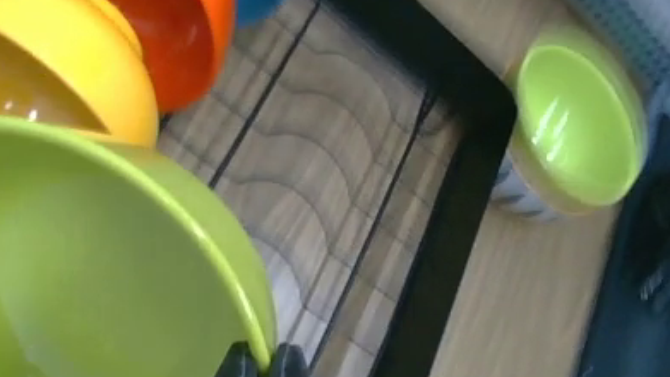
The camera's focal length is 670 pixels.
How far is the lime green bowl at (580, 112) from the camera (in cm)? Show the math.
Actual size ≈ 11.4 cm
Edge pixels: (532, 47), (630, 188)
Apparent size = sqrt((630 - 532)^2 + (188 - 47)^2) = 172 px
Depth = focal length * actual size / apparent size = 670 * 11.4 / 172 = 44.4 cm
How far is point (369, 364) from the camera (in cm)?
36.7
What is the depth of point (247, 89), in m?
0.40
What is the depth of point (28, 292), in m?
0.18
